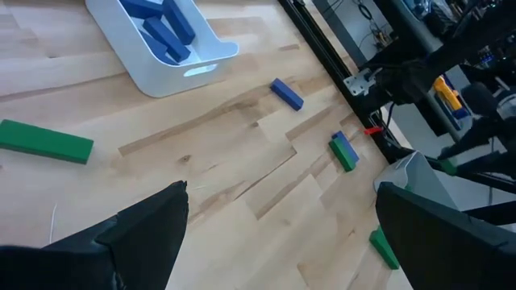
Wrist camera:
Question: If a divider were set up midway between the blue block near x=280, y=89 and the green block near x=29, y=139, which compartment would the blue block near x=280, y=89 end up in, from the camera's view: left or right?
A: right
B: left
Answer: A: right

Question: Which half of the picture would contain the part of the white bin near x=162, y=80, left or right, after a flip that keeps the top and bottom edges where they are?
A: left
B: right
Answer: B: right

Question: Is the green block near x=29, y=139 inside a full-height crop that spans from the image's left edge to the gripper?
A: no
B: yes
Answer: B: yes

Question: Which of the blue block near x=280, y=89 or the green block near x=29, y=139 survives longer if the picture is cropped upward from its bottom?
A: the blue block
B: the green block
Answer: A: the blue block

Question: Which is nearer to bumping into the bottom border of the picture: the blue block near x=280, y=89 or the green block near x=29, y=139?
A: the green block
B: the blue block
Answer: A: the green block

